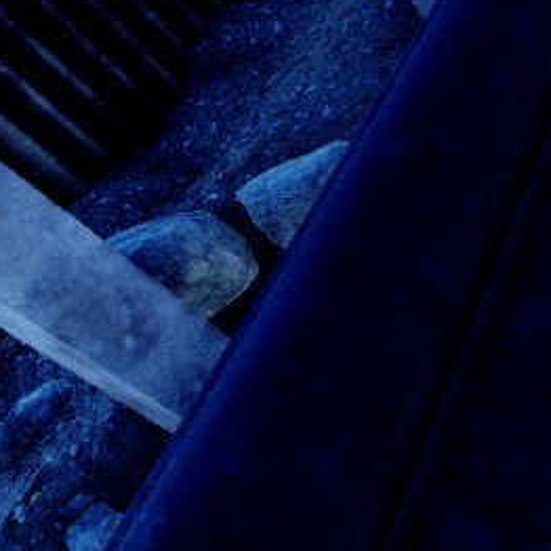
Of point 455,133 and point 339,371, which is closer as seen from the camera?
point 339,371

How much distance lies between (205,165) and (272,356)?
22.2 ft

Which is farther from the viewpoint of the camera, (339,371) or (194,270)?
(194,270)

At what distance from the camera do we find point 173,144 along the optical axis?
9.08 metres

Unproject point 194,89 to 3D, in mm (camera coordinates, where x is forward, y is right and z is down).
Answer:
(9684, -1007, -2572)

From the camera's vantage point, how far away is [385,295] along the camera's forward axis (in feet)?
6.81

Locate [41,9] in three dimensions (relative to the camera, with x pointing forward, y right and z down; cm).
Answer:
(887, -268, -322)

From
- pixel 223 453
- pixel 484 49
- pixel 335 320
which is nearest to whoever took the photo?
pixel 223 453

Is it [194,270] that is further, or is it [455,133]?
[194,270]

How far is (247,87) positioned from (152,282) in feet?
17.5

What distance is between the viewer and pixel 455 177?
229 centimetres

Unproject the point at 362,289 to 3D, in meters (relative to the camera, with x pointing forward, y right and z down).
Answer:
(2.08, 0.28, 0.04)

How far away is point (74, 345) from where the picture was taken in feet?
13.9

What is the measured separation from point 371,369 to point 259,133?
6.11m

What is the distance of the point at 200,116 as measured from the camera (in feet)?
30.2

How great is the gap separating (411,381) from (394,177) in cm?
72

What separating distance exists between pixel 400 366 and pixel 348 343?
18 centimetres

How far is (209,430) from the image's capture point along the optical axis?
201 cm

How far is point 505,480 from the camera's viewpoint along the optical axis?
6.57 feet

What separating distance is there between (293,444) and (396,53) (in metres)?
6.67

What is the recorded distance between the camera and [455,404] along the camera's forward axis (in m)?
2.31

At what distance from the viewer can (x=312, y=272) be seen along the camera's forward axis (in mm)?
2189

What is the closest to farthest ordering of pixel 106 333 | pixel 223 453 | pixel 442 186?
pixel 223 453
pixel 442 186
pixel 106 333
